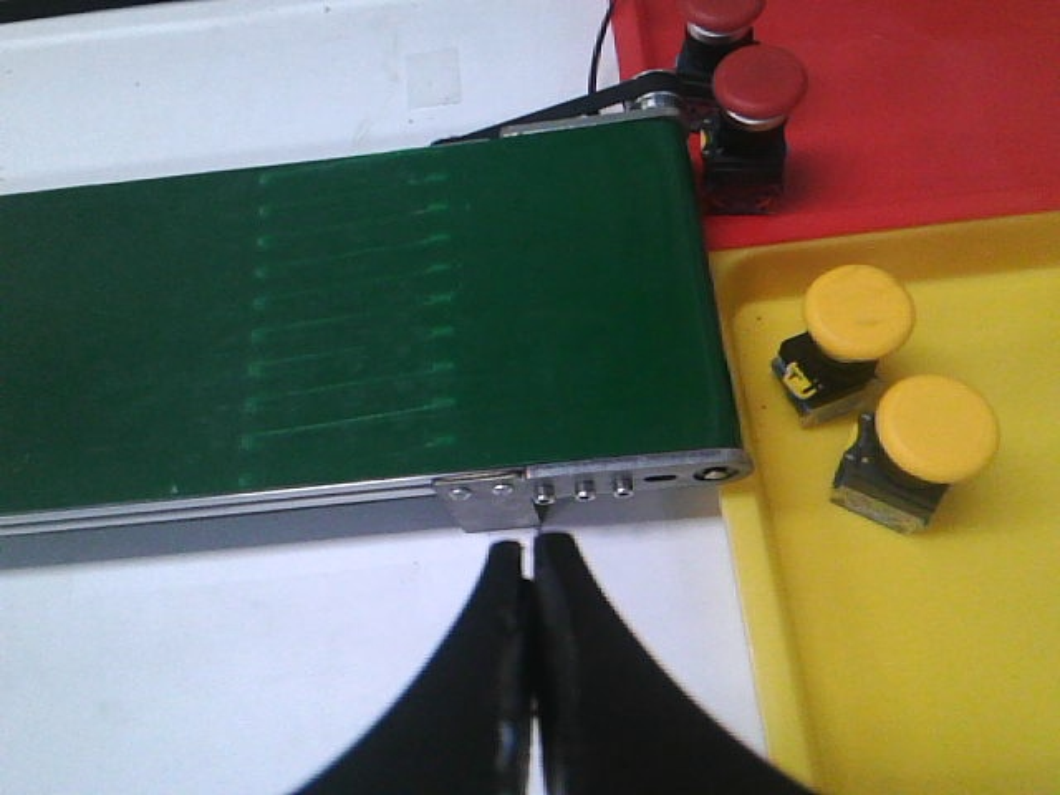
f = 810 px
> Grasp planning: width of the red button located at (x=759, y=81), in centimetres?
Around 3.6 centimetres.
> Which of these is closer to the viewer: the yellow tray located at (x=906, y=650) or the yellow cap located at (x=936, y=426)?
The yellow cap.
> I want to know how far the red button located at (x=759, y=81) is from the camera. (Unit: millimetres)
Around 334 millimetres.
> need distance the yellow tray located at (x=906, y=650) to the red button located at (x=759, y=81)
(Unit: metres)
Around 0.230 metres.
